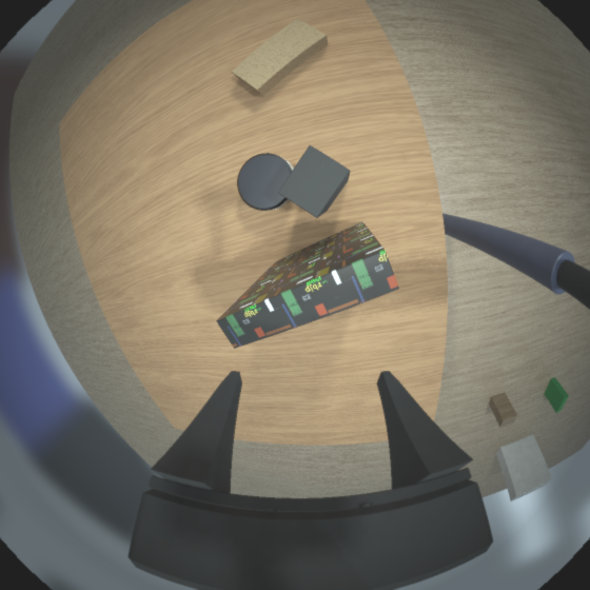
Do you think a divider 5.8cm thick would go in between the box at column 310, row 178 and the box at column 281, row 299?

no

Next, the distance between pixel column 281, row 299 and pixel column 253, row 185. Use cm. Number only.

20.8

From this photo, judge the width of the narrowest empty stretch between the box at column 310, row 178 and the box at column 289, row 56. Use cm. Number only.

15.2

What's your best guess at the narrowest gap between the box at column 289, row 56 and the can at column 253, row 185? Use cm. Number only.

10.6

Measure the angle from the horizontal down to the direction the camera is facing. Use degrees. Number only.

64

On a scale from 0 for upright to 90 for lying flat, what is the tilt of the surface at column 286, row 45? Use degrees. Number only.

90

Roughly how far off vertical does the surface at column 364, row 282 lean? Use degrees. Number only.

90

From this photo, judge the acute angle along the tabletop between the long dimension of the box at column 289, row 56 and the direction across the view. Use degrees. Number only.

43

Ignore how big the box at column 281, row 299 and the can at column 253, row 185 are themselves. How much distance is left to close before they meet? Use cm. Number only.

7.2

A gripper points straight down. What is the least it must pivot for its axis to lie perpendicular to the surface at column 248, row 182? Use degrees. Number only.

0

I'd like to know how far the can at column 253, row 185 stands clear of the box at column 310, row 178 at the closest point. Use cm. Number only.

1.0

